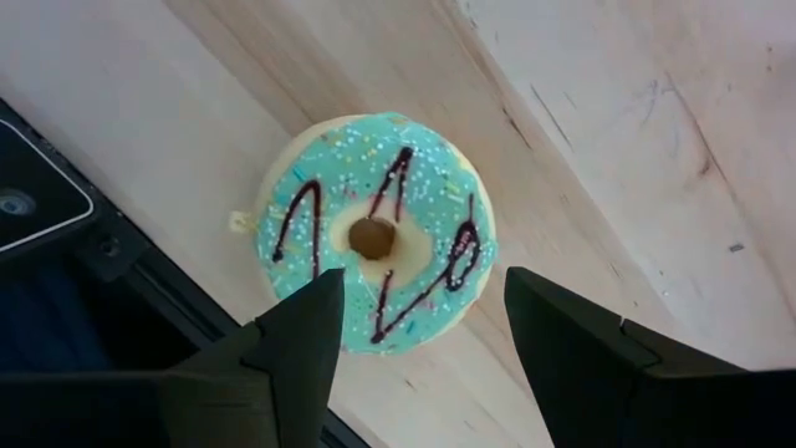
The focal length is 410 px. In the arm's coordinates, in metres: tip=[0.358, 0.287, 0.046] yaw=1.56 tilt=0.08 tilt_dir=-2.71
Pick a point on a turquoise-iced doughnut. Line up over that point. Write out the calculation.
Turquoise-iced doughnut: at (377, 229)
Where the gripper would land: (431, 262)
Error right in the picture ~ -0.018 m
Error up in the picture ~ 0.009 m
Picture right, in the arm's axes = (cos(yaw), sin(yaw)) = (cos(1.56), sin(1.56)) = (0.011, 1.000)
Picture up, in the arm's axes = (-sin(yaw), cos(yaw)) = (-1.000, 0.011)
Move = error right * picture right + error up * picture up = -0.018 * (0.011, 1.000) + 0.009 * (-1.000, 0.011) = (-0.009, -0.018) m
Goal = tip + move = (0.358, 0.287) + (-0.009, -0.018) = (0.349, 0.269) m
Length of the move = sqrt((-0.009)**2 + (-0.018)**2) = 0.02012 m
Lined up already (within 0.02 m)? 0.02012 >= 0.02, so no
